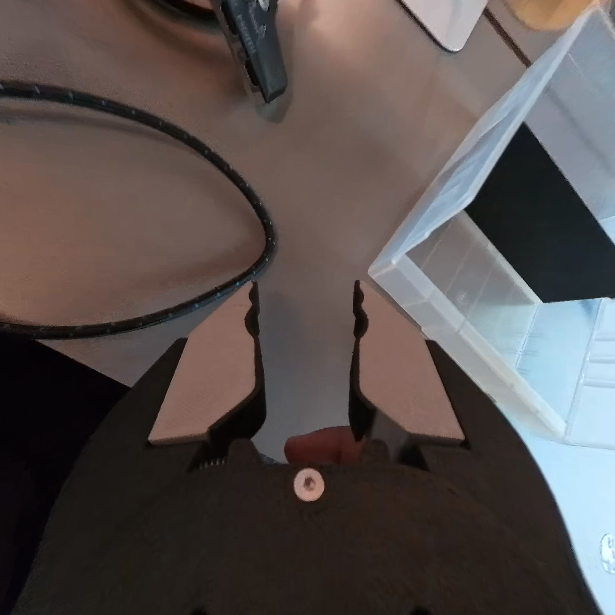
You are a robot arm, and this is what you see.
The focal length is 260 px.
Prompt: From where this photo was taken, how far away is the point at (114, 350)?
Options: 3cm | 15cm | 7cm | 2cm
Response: 15cm

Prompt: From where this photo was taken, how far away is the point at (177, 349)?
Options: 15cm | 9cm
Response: 9cm

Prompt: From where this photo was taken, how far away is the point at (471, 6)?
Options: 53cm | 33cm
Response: 33cm

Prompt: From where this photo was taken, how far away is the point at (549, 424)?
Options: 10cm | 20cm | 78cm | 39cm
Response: 20cm

